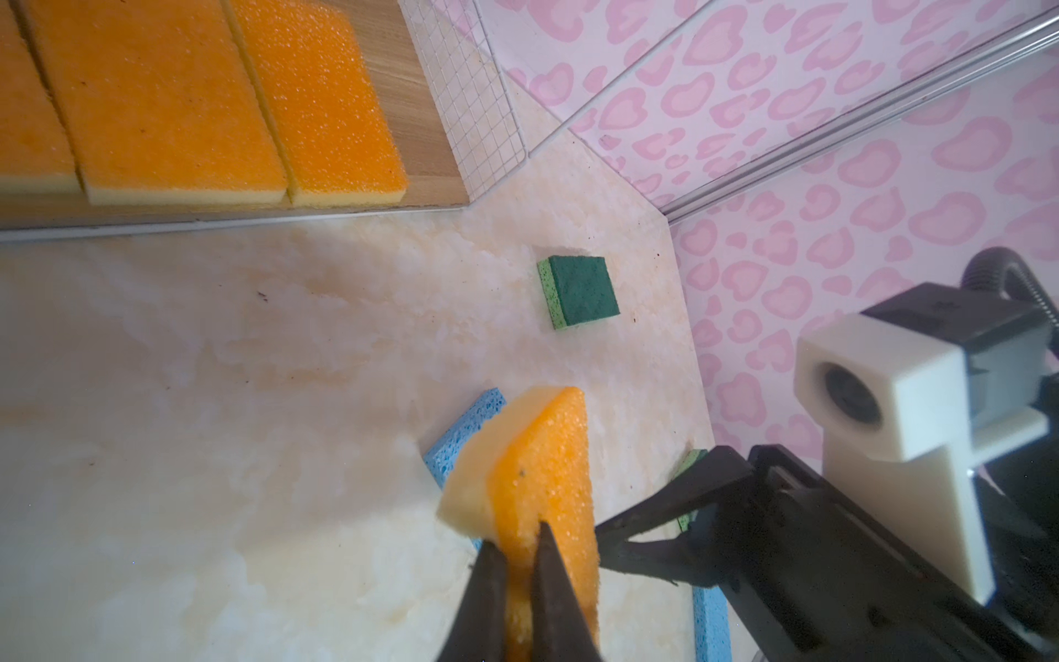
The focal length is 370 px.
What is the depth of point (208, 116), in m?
0.170
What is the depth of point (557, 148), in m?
0.485
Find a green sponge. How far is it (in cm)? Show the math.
Position in the image: (575, 279)
Opposite edges: (569, 256), (586, 321)
Span in the image = sqrt((586 - 569)^2 + (321 - 256)^2) = 67 px
Real span ≈ 6.8 cm
Distance from the camera = focal length * real span / span in the image = 370 * 6.8 / 67 = 37.6 cm
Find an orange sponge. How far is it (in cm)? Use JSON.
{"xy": [295, 37], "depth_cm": 21.0}
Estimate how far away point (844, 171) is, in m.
0.615
